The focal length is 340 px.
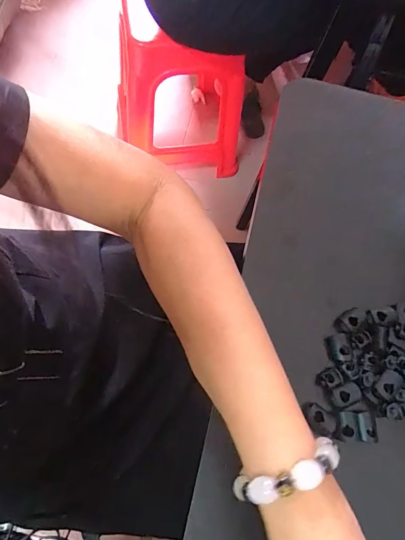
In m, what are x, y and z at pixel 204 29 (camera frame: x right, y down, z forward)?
(0.002, -0.488, 0.662)

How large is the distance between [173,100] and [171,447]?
119.0 centimetres

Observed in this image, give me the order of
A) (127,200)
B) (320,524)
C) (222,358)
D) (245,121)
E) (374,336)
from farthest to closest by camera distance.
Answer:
(245,121), (374,336), (127,200), (222,358), (320,524)

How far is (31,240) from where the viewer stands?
40.3 cm

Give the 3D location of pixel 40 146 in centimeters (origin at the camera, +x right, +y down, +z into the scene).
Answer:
(-9.6, -7.3, 19.1)

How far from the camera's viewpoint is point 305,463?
0.515 ft

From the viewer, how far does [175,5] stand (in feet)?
2.04

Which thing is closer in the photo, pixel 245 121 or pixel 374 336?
pixel 374 336

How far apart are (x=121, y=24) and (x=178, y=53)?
0.518 feet

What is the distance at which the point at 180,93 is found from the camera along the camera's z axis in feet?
3.96

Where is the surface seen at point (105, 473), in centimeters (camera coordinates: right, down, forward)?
(-11.6, 23.9, 41.1)

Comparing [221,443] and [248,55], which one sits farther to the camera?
[248,55]

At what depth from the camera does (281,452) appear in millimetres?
162

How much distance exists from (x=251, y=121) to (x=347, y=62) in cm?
56.8

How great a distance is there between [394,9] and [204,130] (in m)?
0.88

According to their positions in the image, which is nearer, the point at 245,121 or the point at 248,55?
the point at 248,55

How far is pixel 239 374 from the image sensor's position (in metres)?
0.18

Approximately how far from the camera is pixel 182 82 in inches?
45.64

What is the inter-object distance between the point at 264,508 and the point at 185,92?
4.228 ft

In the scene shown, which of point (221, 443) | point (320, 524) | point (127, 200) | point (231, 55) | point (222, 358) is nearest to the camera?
point (320, 524)

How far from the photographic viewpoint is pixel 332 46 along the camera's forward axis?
22.34 inches

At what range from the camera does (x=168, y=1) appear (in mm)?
616

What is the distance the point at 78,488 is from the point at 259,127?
1.10m
